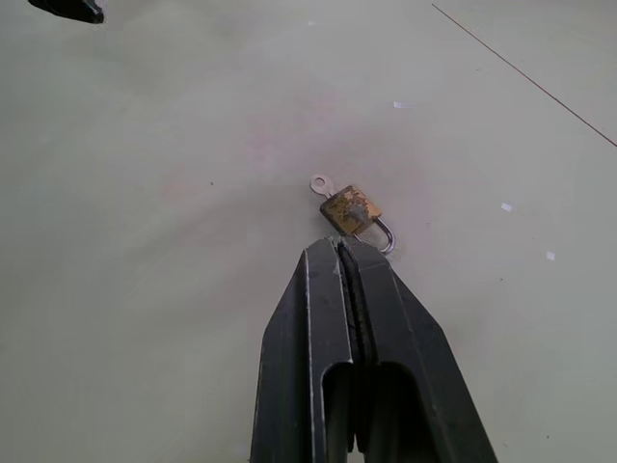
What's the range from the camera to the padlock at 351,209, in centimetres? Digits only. 20.0
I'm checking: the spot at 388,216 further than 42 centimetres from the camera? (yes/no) No.
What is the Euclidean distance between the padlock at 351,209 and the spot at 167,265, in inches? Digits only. 3.8
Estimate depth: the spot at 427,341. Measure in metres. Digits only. 0.062
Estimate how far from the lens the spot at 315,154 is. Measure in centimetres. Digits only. 22.0
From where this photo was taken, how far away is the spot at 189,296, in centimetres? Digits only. 17.3
